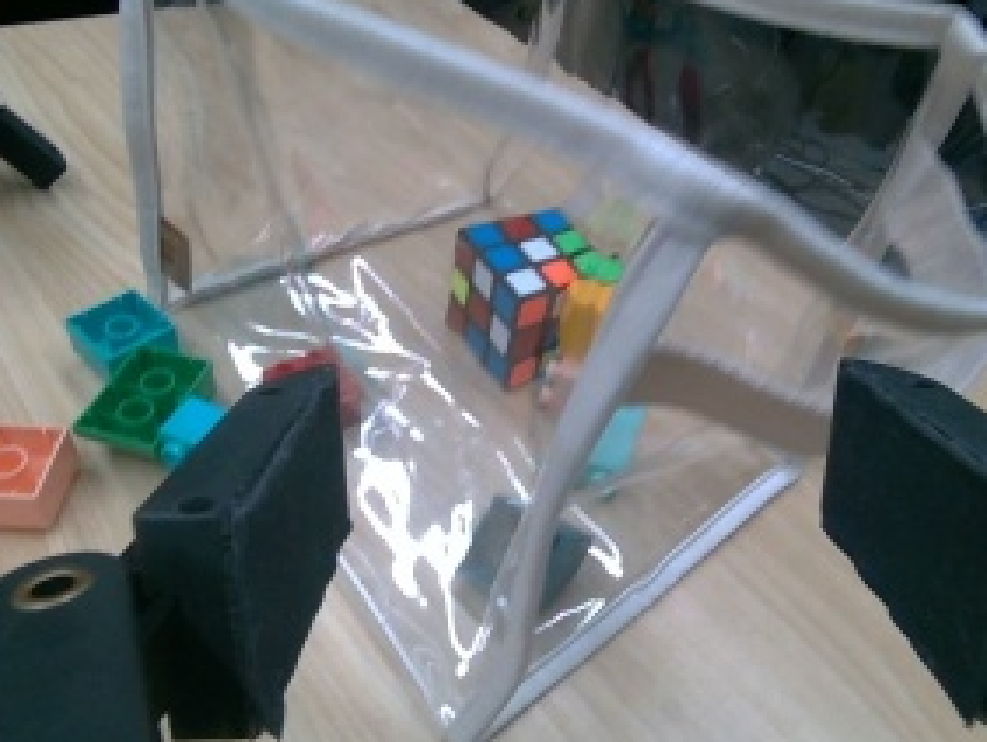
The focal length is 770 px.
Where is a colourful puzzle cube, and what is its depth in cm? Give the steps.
Pixel: (516, 257)
Endpoints: (476, 354), (539, 213)
Size in pixels = sqrt((539 - 476)**2 + (354 - 213)**2) = 154 px
True size ~ 7.3 cm
Distance = focal length * true size / size in pixels = 770 * 7.3 / 154 = 36.5 cm
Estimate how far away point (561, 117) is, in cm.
11.9
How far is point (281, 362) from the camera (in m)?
0.349
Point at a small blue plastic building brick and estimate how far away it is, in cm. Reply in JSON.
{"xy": [120, 327], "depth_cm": 32.3}
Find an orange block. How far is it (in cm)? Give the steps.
Pixel: (1, 488)
Endpoints: (5, 425), (5, 526)
Size in pixels = 526 - 425 = 101 px
True size ~ 3.7 cm
Distance = focal length * true size / size in pixels = 770 * 3.7 / 101 = 28.2 cm
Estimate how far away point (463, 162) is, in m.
0.499
